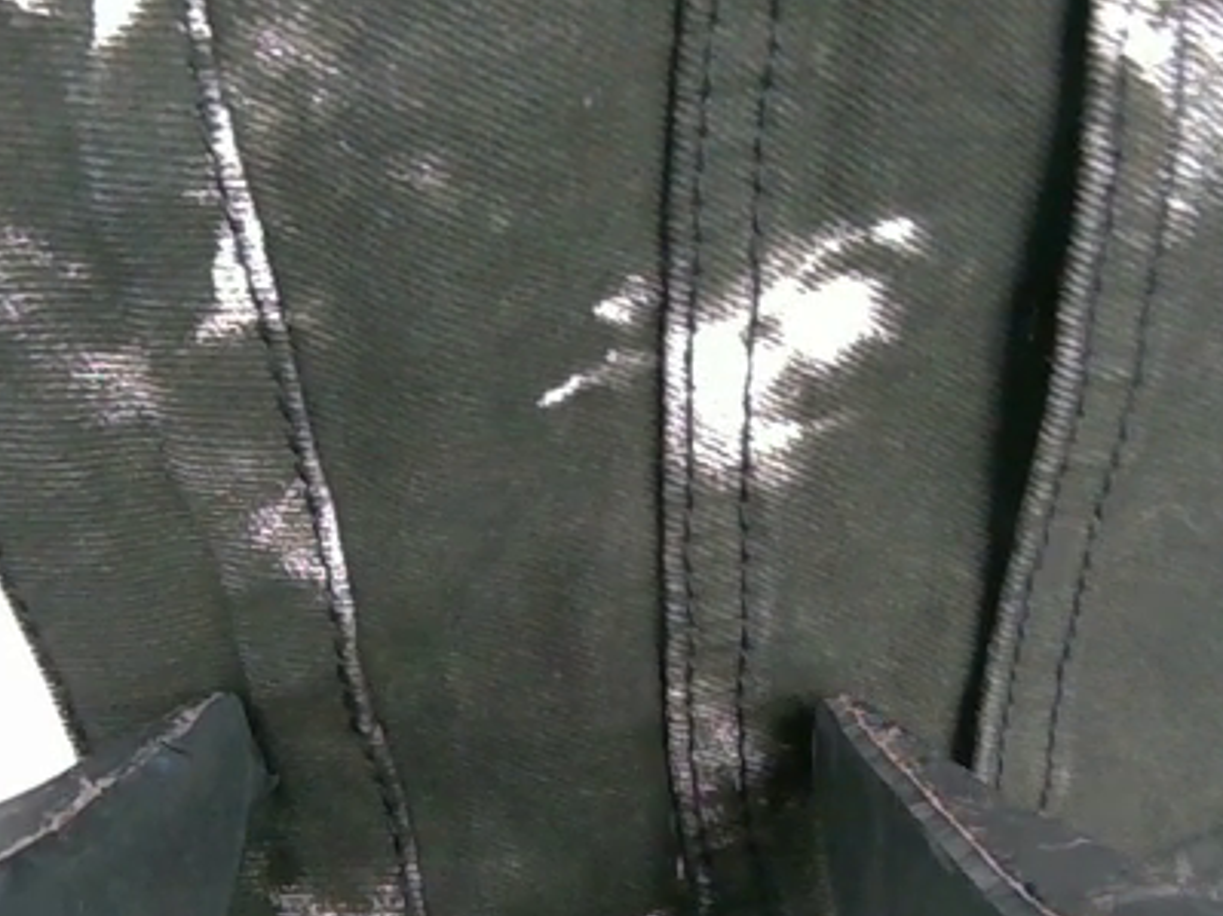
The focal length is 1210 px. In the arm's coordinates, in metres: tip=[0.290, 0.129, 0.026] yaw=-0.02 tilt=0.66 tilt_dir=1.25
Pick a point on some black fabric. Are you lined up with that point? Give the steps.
Black fabric: at (467, 292)
Going straight down, the gripper lands at: (528, 729)
Error right in the image ≈ -0.008 m
Error up in the image ≈ 0.053 m
Image right, in the arm's axes = (cos(yaw), sin(yaw)) = (cos(-0.02), sin(-0.02)) = (1.000, -0.020)
Image up, in the arm's axes = (-sin(yaw), cos(yaw)) = (0.020, 1.000)
Move = error right · image right + error up · image up = -0.008 · (1.000, -0.020) + 0.053 · (0.020, 1.000) = (-0.007, 0.053) m
Target = tip + move = (0.290, 0.129) + (-0.007, 0.053) = (0.283, 0.182) m
Distance to move = √((-0.007)² + 0.053²) = 0.053 m
Lined up (within 0.02 m)? 0.053 ≥ 0.02, so no
